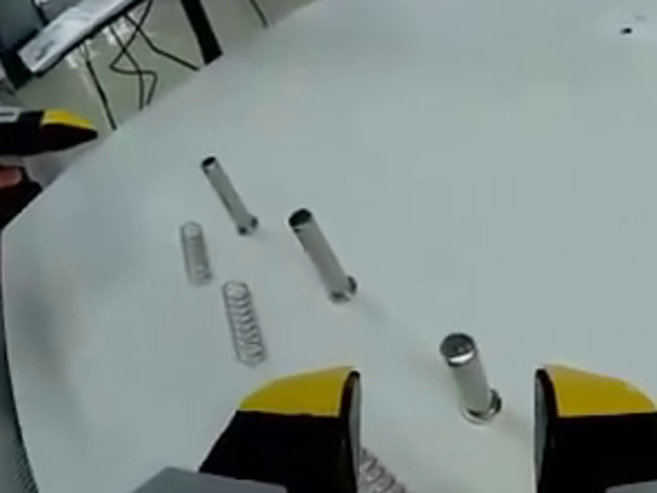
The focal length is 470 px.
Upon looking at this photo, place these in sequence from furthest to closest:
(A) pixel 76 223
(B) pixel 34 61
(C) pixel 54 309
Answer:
(B) pixel 34 61 > (A) pixel 76 223 > (C) pixel 54 309

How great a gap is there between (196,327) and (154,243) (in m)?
0.111

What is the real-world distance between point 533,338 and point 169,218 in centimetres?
29.5

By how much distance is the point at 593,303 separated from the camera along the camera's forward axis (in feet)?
0.637

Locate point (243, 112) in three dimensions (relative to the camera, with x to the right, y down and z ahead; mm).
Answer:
(-92, -135, 469)

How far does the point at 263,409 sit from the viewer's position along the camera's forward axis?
95 millimetres

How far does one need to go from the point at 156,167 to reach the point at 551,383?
0.438 m

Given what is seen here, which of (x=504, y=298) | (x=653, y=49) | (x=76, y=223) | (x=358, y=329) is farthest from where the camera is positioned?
(x=76, y=223)

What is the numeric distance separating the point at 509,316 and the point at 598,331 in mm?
43

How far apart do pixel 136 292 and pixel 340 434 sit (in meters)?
0.284

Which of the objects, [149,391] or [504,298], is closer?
[504,298]

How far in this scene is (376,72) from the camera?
0.427 meters

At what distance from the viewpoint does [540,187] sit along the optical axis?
254 mm

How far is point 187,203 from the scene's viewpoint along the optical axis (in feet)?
1.268

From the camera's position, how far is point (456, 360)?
5.82 inches

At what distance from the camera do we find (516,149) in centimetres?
28.3

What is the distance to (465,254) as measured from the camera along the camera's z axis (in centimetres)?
24.5

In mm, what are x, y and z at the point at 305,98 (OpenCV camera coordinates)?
(-25, -140, 439)

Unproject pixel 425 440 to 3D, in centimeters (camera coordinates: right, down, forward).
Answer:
(3.7, 8.4, 18.7)

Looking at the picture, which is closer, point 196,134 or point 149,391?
point 149,391

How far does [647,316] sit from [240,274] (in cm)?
23.5

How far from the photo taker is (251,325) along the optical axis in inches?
10.56

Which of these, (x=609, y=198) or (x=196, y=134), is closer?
(x=609, y=198)
